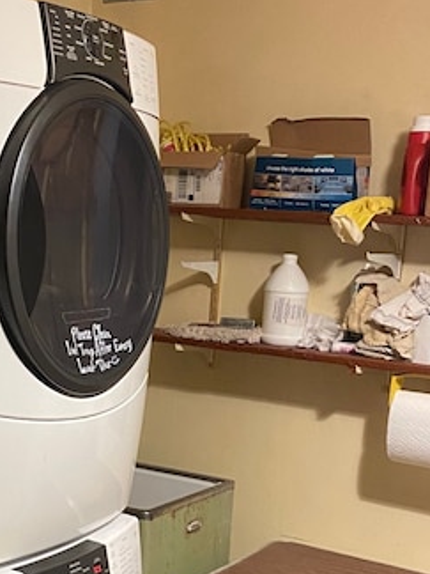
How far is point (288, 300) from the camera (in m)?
2.80
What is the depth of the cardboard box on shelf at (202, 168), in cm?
283.6
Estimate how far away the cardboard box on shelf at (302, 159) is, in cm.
269.5
